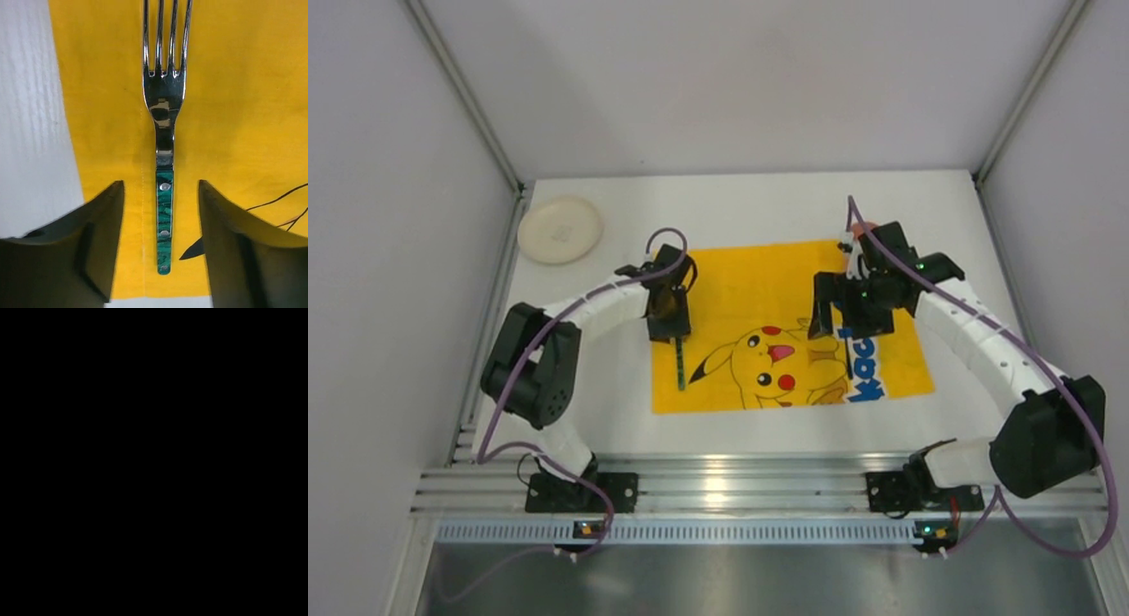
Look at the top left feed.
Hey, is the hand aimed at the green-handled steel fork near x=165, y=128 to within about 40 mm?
Yes
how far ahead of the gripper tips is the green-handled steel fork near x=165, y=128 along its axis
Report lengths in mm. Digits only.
28
